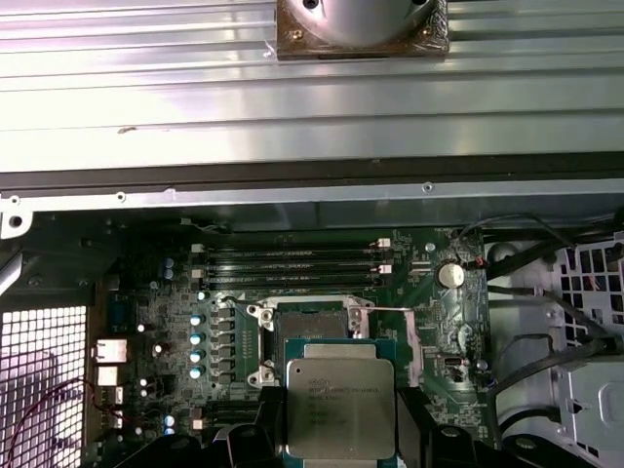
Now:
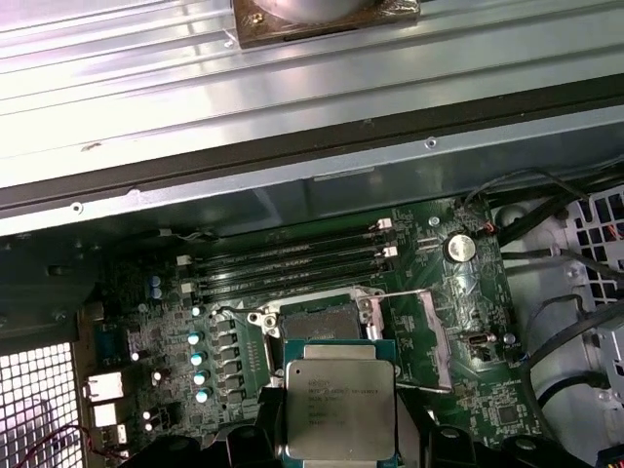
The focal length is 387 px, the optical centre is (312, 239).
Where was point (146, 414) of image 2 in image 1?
[143, 381]
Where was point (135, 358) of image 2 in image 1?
[140, 329]
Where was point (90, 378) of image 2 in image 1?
[99, 341]
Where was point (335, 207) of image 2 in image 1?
[341, 221]
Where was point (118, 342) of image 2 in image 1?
[127, 313]
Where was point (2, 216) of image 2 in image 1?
[58, 195]
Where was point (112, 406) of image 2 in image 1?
[115, 369]
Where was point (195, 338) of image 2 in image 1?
[197, 320]
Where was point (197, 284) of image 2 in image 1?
[206, 271]
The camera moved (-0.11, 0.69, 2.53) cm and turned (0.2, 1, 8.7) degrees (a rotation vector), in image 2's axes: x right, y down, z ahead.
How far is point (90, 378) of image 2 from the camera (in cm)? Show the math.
In image 1: (99, 341)
Lens distortion: small
With the camera's turn undone = (99, 341) rotated by (-0.2, -1, -8.7) degrees = (108, 375)
Disparity in x = 108 − 90 = 18 px
Pixels from centre = 108 − 312 = -204 px
Depth = (focal length × move right − pixels from centre × move ahead) ÷ disparity = (387 × (-0.11) − (-204) × 2.53) ÷ 18 = (-42.57 − (-516.12)) ÷ 18 = 473.55 ÷ 18 = 26.3 cm
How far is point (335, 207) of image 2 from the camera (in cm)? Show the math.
In image 1: (341, 221)
Lens distortion: small
With the camera's turn undone = (341, 221) rotated by (-0.2, -1, -8.7) degrees = (331, 219)
Disparity in y = 219 − 207 = 12 px
Pixels from centre = 219 − 239 = -20 px
Depth = (focal length × move down − pixels from centre × move ahead) ÷ disparity = (387 × 0.69 − (-20) × 2.53) ÷ 12 = (267.03 − (-50.6)) ÷ 12 = 317.63 ÷ 12 = 26.5 cm
